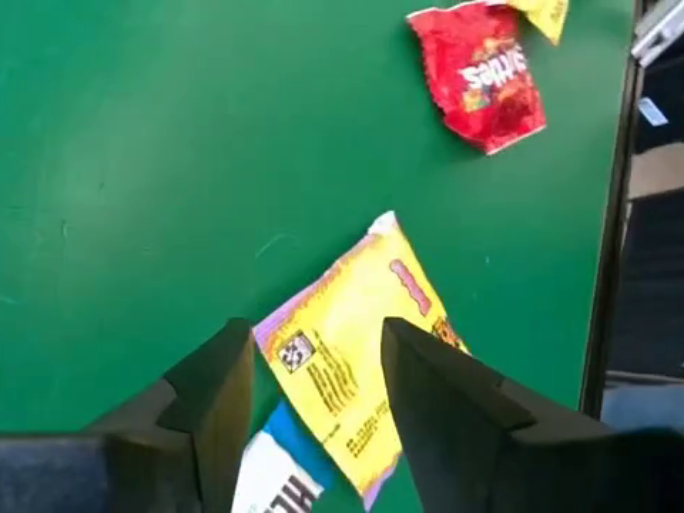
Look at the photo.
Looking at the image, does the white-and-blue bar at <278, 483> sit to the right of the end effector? No.
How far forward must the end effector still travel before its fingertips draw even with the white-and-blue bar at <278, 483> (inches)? 0.7 in.
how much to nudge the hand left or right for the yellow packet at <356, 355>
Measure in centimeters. Right by 1.7 cm.
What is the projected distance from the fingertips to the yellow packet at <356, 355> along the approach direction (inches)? 1.9 in.
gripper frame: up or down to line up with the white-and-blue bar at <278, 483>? Down.
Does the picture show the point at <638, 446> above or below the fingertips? Below.
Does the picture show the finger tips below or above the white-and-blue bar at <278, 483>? Above.
